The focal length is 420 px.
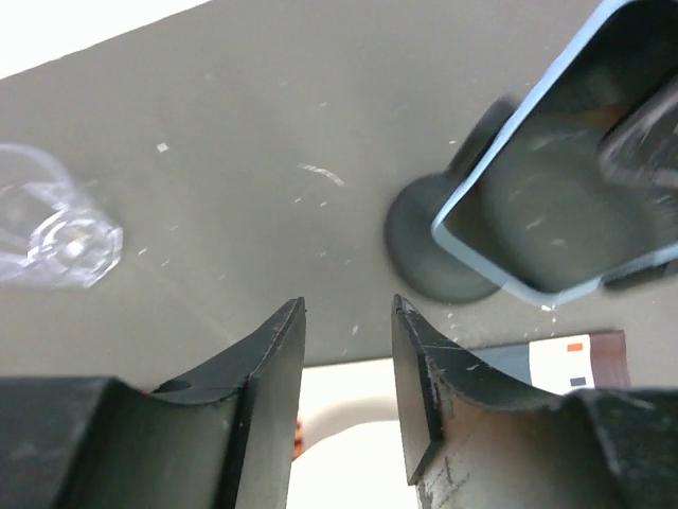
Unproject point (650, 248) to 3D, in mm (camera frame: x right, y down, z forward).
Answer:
(114, -2, 153)

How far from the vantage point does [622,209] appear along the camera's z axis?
149 mm

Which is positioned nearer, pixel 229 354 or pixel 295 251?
pixel 229 354

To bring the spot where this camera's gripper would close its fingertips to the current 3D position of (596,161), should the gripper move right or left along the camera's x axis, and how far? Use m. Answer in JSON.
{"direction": "right", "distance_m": 0.085}

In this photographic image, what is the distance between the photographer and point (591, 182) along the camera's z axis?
5.82 inches

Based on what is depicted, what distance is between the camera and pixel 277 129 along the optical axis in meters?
0.359

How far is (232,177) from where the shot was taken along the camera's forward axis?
346 mm

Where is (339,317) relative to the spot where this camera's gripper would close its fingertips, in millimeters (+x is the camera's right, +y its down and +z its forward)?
(-5, 30, 178)

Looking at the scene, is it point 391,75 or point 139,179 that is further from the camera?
point 391,75

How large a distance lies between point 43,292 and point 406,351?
32.2 centimetres

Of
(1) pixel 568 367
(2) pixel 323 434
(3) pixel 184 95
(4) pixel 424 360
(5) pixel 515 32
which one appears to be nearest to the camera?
(4) pixel 424 360

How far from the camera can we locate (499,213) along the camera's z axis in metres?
0.186

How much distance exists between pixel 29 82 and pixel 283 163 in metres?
0.229

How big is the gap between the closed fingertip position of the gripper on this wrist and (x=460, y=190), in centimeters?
8.4

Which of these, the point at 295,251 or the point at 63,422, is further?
the point at 295,251

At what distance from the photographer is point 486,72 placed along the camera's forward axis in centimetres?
38.9

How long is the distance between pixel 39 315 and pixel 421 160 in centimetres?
32.9

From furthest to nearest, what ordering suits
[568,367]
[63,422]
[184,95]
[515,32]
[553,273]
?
[515,32], [184,95], [568,367], [553,273], [63,422]

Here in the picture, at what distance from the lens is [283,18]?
385mm

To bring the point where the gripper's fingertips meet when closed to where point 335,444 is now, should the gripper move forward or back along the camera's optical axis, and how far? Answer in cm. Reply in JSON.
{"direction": "forward", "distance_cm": 11.9}

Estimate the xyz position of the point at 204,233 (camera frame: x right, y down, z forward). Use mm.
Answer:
(-113, -17, 334)

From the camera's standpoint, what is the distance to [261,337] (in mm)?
105

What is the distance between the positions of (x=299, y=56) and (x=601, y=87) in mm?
311

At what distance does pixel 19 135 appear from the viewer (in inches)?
13.39

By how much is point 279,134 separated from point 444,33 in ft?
0.626

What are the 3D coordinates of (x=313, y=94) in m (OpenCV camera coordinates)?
(-0.028, -0.143, 0.369)

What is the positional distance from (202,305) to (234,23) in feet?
0.853
